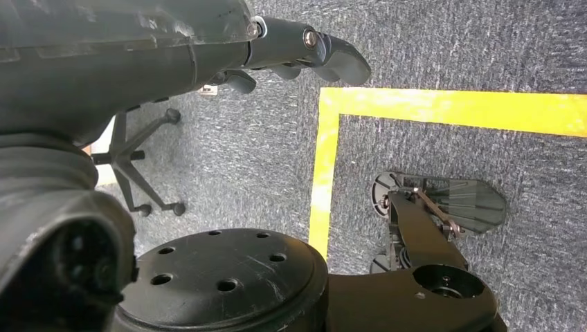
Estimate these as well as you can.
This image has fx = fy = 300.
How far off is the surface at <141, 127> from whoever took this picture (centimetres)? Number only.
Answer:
128.0
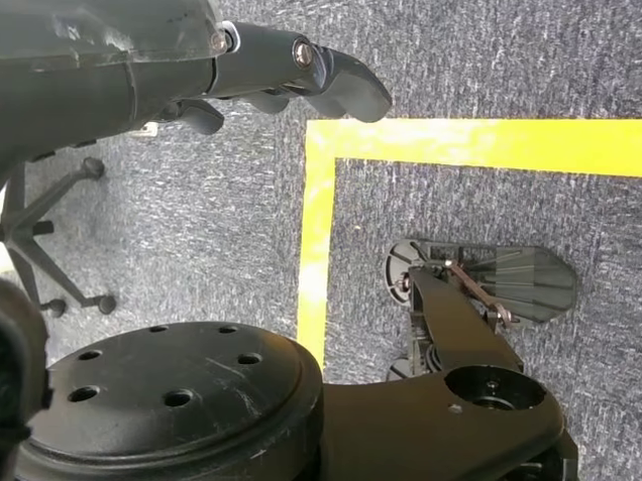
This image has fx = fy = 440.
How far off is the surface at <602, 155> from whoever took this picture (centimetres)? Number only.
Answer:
47.9
